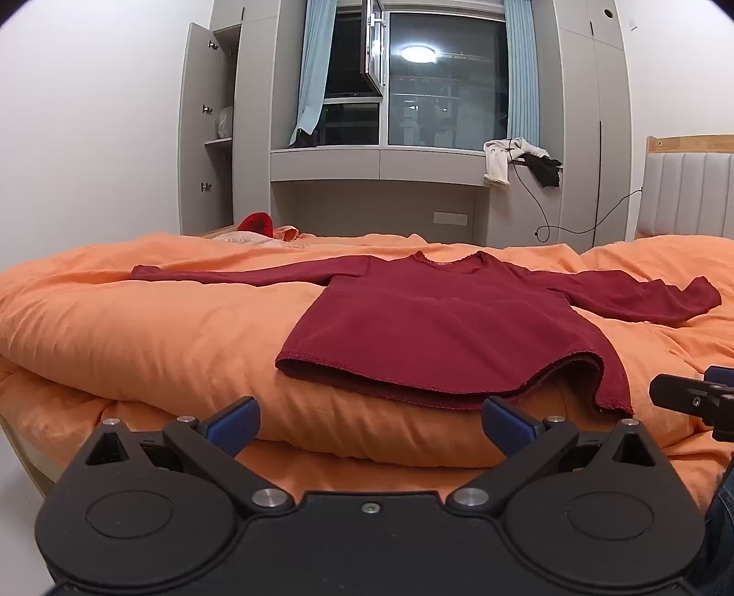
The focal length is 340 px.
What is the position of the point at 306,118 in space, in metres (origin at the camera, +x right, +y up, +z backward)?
(-0.458, 1.363, -2.026)

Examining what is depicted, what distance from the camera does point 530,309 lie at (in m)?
0.35

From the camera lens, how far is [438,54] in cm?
225.1

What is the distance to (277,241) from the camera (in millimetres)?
1169

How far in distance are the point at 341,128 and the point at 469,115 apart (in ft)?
3.58

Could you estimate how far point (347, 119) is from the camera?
2.48 meters

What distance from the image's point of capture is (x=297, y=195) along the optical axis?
2497 millimetres

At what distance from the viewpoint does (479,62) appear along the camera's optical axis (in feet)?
7.39

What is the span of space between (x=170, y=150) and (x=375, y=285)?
193.8 cm

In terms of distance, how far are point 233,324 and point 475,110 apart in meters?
2.94

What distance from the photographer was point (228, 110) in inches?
77.91

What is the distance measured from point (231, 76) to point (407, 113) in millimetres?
1475

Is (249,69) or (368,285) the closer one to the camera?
(368,285)

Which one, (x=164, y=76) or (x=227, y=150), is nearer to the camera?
(x=164, y=76)

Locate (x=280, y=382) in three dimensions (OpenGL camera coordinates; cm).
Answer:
(-7.7, -5.4, -27.3)

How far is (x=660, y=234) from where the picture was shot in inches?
45.37

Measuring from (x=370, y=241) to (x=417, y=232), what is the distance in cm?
118.2

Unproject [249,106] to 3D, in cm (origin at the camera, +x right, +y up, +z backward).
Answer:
(-79.8, 137.0, -179.7)

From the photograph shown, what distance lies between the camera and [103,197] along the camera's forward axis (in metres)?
1.23

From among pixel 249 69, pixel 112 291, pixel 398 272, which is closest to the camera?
pixel 112 291

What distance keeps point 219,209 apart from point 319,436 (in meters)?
2.48

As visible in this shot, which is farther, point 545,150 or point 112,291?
point 545,150

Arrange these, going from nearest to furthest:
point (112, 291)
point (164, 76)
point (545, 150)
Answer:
1. point (112, 291)
2. point (164, 76)
3. point (545, 150)
